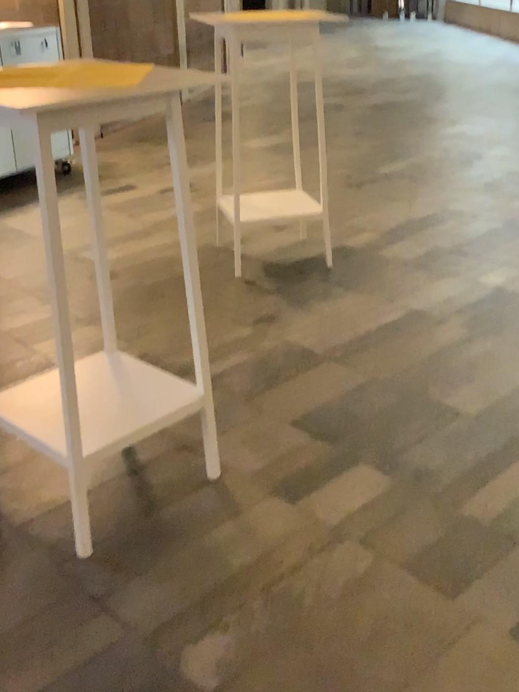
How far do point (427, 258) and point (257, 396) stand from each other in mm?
1649

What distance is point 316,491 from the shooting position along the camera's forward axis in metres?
2.49

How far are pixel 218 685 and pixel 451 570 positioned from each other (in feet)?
2.21

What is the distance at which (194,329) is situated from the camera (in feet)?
7.45

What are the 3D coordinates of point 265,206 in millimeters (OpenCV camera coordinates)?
(30, -661, 3975)

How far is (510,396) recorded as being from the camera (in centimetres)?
295

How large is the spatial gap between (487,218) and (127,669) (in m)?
3.63

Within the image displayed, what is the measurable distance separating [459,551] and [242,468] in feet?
2.33

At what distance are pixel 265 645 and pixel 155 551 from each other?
45 centimetres

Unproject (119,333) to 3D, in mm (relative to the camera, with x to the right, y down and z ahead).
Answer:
(-603, -55, 3643)

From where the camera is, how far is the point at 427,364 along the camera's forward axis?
10.4ft

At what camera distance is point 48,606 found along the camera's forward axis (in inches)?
82.7

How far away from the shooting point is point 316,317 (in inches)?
143

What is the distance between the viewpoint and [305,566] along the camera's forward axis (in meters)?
2.20

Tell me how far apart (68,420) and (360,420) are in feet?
3.54

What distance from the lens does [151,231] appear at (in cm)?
480

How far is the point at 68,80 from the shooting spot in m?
2.01

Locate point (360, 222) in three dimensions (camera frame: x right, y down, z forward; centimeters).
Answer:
(58, -70, 477)
